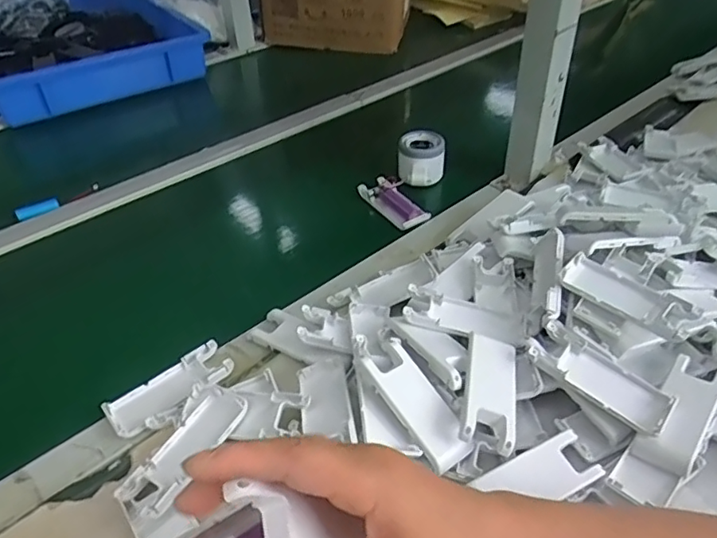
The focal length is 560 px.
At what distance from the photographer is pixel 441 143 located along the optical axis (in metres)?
0.712

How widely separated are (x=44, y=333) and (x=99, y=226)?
8.91 inches

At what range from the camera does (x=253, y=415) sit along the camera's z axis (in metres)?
0.433

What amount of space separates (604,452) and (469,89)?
0.911 metres

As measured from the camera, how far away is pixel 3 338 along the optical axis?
3.342 feet

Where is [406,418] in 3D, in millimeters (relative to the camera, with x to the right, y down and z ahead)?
(34, 107, 405)

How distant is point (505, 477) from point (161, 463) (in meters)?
0.250

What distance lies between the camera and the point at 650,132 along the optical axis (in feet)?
2.463

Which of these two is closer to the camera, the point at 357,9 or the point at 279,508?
the point at 279,508

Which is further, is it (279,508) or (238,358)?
(238,358)

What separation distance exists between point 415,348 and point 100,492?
0.857ft

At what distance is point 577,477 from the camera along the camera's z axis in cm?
39.8

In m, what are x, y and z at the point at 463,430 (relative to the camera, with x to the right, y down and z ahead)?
(0.073, 0.112, 0.393)

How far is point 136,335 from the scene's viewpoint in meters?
1.079

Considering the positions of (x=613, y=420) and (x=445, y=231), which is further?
(x=445, y=231)

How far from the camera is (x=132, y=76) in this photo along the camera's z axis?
948 mm

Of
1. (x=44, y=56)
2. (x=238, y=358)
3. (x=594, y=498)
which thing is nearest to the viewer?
(x=594, y=498)

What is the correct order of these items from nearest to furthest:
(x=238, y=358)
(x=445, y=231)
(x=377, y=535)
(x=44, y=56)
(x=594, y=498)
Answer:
1. (x=377, y=535)
2. (x=594, y=498)
3. (x=238, y=358)
4. (x=445, y=231)
5. (x=44, y=56)

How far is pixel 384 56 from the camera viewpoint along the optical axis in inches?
44.67

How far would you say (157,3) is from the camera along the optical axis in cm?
114.0

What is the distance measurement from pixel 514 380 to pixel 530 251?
0.158m

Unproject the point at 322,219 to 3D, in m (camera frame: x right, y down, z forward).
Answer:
(-0.075, -0.105, 1.188)

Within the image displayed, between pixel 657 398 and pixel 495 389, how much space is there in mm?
122
